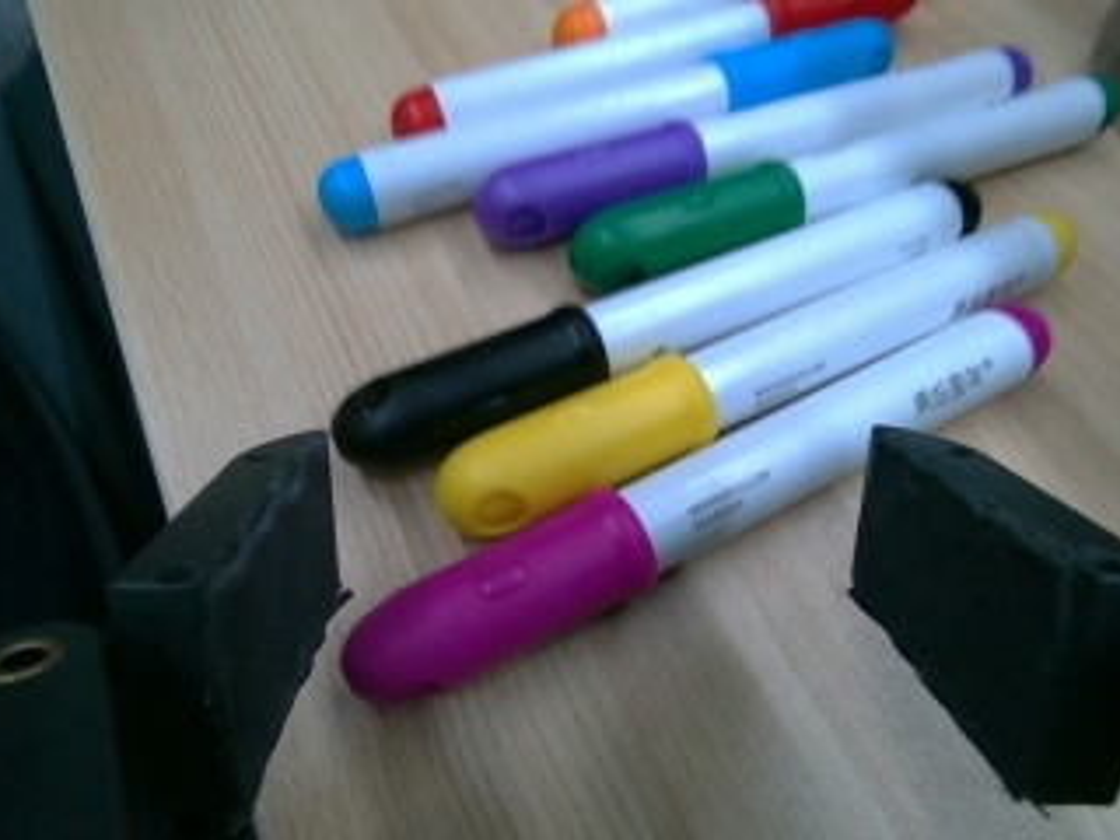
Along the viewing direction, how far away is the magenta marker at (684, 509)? 0.116 m.
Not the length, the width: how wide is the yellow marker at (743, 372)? 0.014 m.
